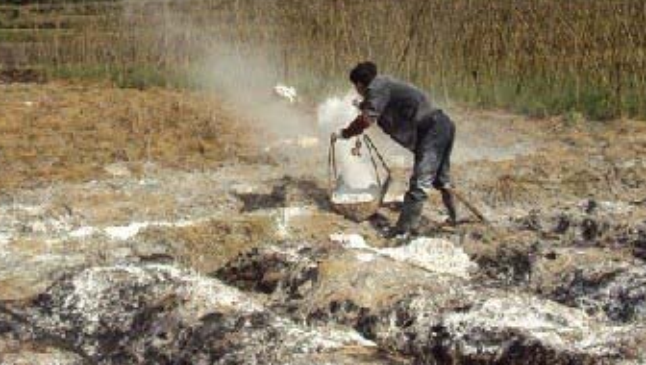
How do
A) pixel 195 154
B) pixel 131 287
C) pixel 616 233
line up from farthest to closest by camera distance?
pixel 195 154 → pixel 616 233 → pixel 131 287

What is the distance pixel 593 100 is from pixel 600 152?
2353 mm

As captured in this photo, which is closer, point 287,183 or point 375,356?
point 375,356

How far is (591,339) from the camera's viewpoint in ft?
15.2

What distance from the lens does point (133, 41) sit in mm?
21097

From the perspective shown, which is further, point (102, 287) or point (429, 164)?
point (429, 164)

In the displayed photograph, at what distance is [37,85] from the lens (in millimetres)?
20190

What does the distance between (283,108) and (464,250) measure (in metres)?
8.09

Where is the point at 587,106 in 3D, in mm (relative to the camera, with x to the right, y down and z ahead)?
(3429, -989, 13133)

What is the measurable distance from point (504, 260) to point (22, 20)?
127ft

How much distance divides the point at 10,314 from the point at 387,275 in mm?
2081

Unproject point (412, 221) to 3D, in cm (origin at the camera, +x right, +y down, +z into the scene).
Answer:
(66, 29, 751)

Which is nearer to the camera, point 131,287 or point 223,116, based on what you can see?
point 131,287

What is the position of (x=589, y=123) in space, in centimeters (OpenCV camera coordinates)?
(330, -73, 1257)

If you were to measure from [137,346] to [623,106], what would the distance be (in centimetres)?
911

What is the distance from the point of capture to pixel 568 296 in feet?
19.7

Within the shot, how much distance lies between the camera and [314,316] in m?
5.60

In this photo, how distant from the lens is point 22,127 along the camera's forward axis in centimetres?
1333

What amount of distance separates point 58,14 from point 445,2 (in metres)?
29.1

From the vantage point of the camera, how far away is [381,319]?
5.32 meters

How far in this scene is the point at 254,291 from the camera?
6290mm

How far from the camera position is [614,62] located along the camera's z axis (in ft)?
43.8

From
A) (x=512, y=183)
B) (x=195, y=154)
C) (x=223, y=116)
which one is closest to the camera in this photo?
(x=512, y=183)
